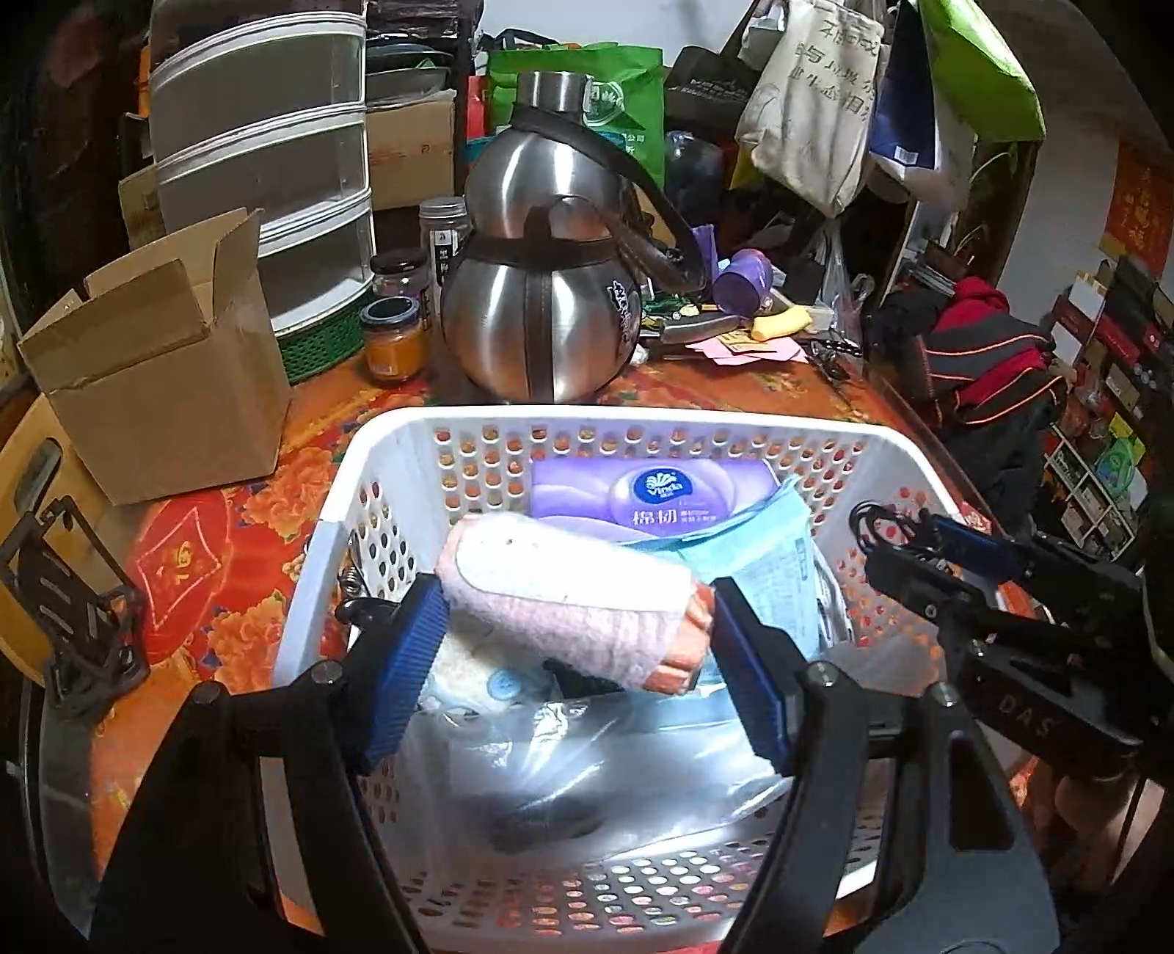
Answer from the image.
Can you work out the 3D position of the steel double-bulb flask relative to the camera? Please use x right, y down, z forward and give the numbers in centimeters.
(-2.2, -9.7, 30.2)
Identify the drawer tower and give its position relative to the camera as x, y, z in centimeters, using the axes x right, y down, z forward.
(-27.0, -25.5, 25.7)
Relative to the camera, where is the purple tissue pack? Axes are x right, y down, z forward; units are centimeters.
(3.4, 1.3, 19.6)
